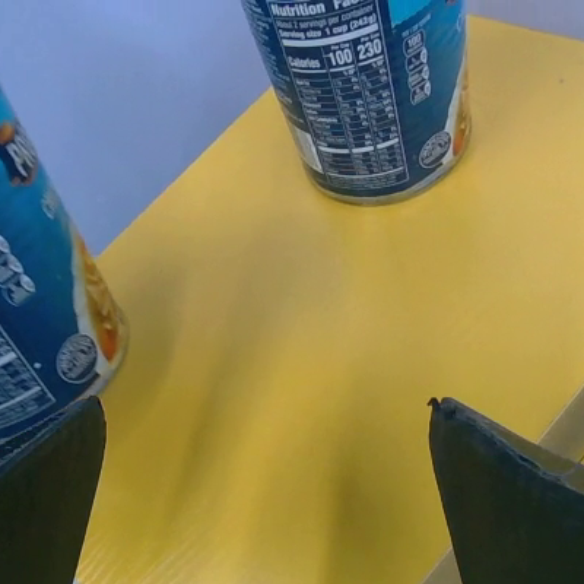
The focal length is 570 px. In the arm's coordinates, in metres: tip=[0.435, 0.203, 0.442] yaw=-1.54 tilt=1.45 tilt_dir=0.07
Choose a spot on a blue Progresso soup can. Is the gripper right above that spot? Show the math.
Blue Progresso soup can: pixel (367, 73)
Going straight down, the gripper lands at: (334, 502)
Error right in the picture ≈ 0.040 m
Error up in the picture ≈ 0.133 m
Picture right, in the arm's axes = (cos(yaw), sin(yaw)) = (cos(-1.54), sin(-1.54)) = (0.031, -1.000)
Picture up, in the arm's axes = (-sin(yaw), cos(yaw)) = (1.000, 0.031)
Move = error right * picture right + error up * picture up = 0.040 * (0.031, -1.000) + 0.133 * (1.000, 0.031) = (0.134, -0.036) m
Target = tip + move = (0.435, 0.203) + (0.134, -0.036) = (0.569, 0.167) m
Length of the move = sqrt(0.134^2 + (-0.036)^2) = 0.139 m
Lined up (within 0.02 m)? 0.139 >= 0.02, so no
